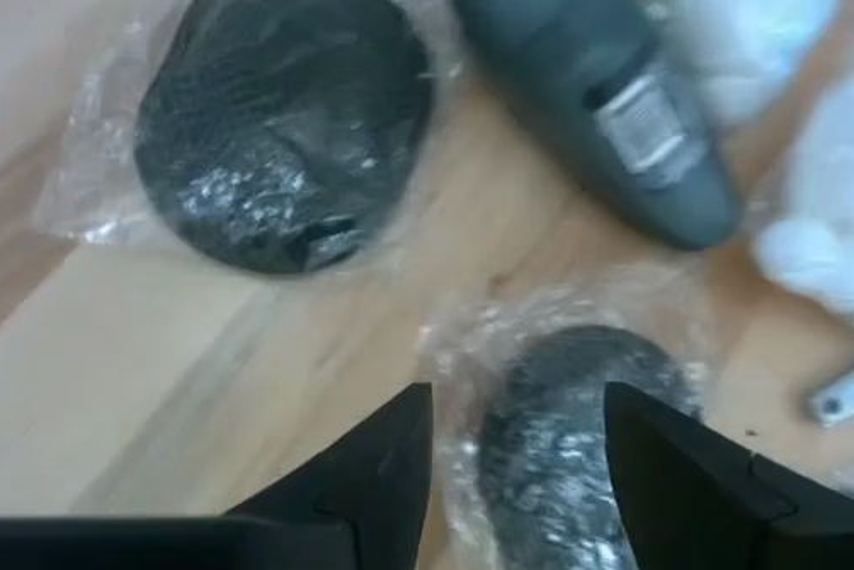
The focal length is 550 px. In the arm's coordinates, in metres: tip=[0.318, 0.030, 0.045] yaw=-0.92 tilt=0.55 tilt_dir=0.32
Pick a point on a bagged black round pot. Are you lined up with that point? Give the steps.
Bagged black round pot: pixel (562, 446)
Where the gripper would land: (474, 407)
Offset right in the picture ≈ 0.024 m
Offset up in the picture ≈ -0.011 m
Picture right, in the arm's axes = (cos(yaw), sin(yaw)) = (cos(-0.92), sin(-0.92)) = (0.606, -0.796)
Picture up, in the arm's axes = (-sin(yaw), cos(yaw)) = (0.796, 0.606)
Move = offset right * picture right + offset up * picture up = 0.024 * (0.606, -0.796) + (-0.011) * (0.796, 0.606) = (0.006, -0.026) m
Target = tip + move = (0.318, 0.030) + (0.006, -0.026) = (0.324, 0.004) m
Distance to move = sqrt(0.006^2 + (-0.026)^2) = 0.027 m
Lined up (within 0.02 m)? 0.027 >= 0.02, so no
